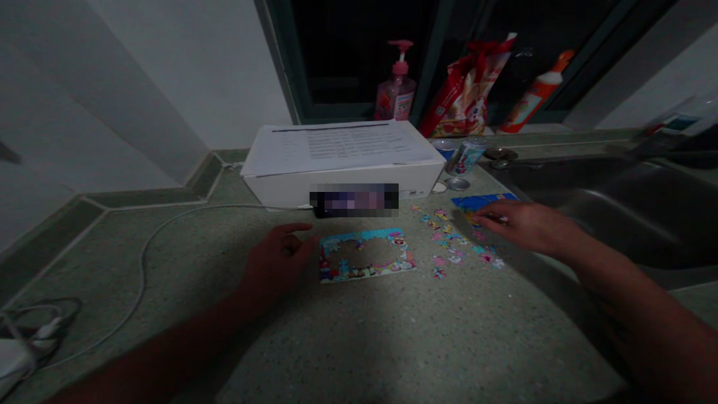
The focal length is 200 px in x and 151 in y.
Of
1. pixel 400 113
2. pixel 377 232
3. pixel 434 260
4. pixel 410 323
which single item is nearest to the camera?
pixel 410 323

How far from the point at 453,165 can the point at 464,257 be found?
0.306m

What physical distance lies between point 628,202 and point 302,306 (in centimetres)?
95.5

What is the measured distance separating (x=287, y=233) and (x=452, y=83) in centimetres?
56.6

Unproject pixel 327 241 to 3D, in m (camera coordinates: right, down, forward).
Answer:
(-0.056, 0.093, 0.359)

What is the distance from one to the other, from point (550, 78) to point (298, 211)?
2.414 ft

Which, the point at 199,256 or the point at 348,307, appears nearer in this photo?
the point at 348,307

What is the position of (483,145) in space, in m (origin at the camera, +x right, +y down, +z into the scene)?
(0.273, -0.164, 0.432)

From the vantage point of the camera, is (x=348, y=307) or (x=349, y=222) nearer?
(x=348, y=307)

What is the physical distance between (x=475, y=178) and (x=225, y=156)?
0.632m

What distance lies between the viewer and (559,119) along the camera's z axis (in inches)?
28.47

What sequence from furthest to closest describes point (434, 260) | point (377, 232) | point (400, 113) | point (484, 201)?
point (400, 113)
point (484, 201)
point (377, 232)
point (434, 260)

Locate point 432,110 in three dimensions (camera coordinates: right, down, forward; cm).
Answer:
(20.1, -33.0, 54.5)

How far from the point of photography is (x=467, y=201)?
436 mm

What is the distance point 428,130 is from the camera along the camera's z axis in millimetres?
578

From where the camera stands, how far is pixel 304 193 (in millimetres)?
379

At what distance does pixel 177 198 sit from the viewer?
1.341 ft

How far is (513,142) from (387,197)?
1.919 ft

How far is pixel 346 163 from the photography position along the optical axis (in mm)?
351

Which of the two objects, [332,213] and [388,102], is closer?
[332,213]

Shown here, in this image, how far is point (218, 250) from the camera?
0.355 m

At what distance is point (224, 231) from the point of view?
1.267 ft

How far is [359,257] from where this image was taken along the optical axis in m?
0.334
